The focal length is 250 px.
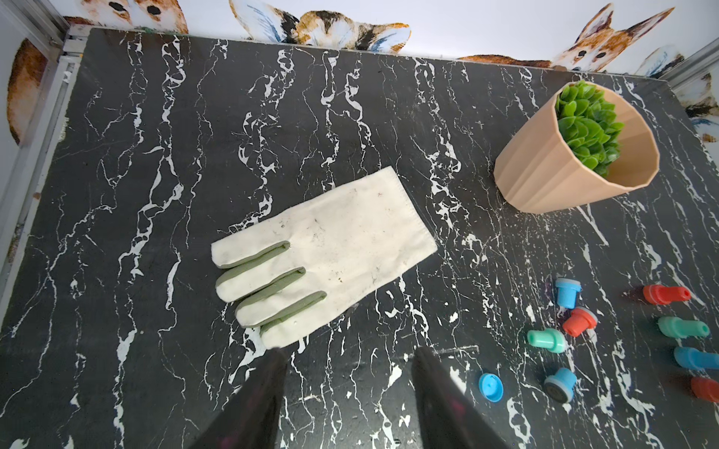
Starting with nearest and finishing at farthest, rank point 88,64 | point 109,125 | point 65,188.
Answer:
point 65,188
point 109,125
point 88,64

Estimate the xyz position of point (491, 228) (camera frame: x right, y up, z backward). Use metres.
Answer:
(0.205, -0.012, -0.367)

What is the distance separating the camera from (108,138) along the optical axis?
313 mm

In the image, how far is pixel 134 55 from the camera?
0.356 m

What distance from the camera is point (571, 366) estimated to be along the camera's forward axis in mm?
323

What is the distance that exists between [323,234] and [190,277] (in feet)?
0.509

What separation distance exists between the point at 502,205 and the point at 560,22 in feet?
1.153

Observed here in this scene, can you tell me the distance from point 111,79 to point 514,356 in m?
0.627

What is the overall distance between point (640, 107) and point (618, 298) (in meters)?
0.405

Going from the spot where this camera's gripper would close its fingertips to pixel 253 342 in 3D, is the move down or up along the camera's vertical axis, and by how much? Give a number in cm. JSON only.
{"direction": "down", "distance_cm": 7.5}

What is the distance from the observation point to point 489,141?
41.7 cm

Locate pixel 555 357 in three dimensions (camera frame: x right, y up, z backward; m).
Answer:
(0.264, -0.168, -0.324)

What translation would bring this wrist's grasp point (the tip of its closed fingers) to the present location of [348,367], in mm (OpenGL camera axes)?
(-3, -104, -185)

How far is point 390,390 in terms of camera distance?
280 mm

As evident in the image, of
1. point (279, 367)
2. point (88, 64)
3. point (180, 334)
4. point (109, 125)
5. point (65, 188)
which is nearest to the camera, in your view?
point (279, 367)

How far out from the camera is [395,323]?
0.303 meters

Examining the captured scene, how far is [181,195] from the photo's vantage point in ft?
1.006

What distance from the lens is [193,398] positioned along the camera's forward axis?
0.249 meters

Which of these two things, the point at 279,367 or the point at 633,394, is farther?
the point at 633,394

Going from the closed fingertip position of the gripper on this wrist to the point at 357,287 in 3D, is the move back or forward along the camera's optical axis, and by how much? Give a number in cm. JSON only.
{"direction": "forward", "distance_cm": 20.5}

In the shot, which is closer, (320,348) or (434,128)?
(320,348)

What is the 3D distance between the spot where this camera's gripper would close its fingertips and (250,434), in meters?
0.044

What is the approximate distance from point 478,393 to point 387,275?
16.5 cm

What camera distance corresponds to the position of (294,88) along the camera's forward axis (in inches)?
15.15

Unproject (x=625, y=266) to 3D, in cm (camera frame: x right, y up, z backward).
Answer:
(42.1, -6.8, -38.5)

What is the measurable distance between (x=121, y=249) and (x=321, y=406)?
0.890 feet

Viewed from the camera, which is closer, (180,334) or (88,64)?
(180,334)
